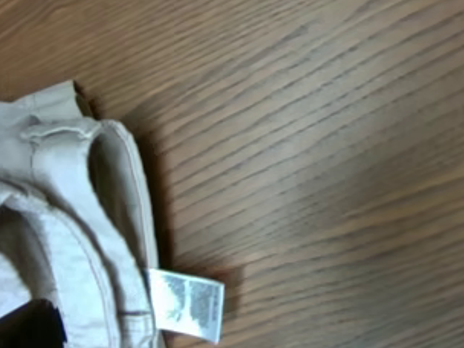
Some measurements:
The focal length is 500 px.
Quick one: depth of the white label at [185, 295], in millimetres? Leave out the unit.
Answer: 321
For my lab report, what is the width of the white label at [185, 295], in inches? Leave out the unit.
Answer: 1.9
